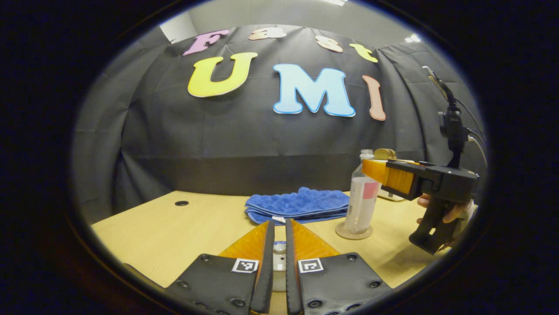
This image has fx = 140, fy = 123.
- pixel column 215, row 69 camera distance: 505 mm.
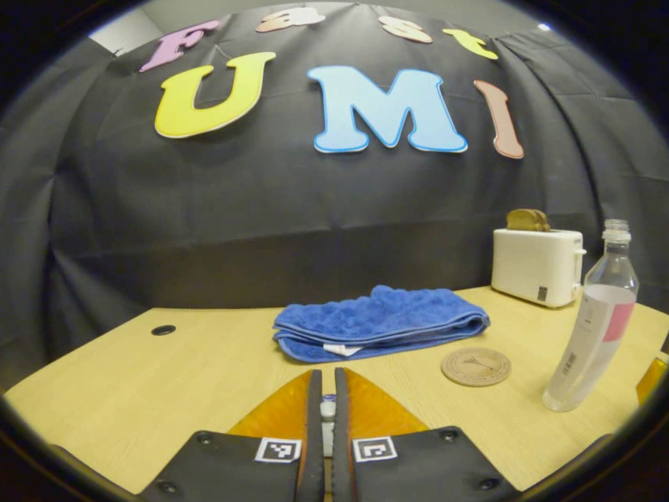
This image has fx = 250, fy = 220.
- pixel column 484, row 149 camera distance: 544 mm.
